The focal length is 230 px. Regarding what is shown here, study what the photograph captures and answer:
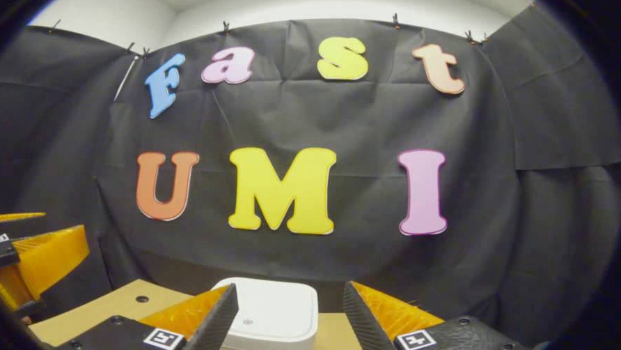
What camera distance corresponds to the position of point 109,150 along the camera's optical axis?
720 mm

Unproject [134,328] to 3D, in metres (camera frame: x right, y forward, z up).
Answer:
(-0.072, 0.047, -0.071)

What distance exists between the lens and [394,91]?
709 mm

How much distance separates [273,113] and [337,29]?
0.547 metres

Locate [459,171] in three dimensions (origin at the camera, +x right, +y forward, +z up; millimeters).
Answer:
(494, 622, 22)

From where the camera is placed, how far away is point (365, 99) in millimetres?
728

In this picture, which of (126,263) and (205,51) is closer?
(126,263)

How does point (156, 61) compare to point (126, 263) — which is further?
point (156, 61)

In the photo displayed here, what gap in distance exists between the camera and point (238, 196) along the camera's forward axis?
2.300 ft

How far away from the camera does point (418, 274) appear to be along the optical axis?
0.626 meters

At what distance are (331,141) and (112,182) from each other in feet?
3.181

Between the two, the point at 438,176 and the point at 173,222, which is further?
the point at 173,222

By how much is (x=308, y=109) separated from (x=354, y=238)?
1.646 feet

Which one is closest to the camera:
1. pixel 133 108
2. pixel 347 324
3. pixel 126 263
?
pixel 347 324

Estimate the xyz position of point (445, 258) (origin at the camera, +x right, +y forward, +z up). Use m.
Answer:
(0.471, 0.610, -0.308)

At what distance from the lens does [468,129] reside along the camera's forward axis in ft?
2.046

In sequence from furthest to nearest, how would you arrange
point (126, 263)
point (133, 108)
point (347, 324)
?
point (133, 108), point (126, 263), point (347, 324)

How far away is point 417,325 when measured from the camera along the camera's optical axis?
0.074 meters

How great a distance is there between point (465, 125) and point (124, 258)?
1524mm

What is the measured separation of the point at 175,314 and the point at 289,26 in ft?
3.716

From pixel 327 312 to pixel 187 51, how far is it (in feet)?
4.751

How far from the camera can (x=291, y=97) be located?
754mm

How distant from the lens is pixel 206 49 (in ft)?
2.730
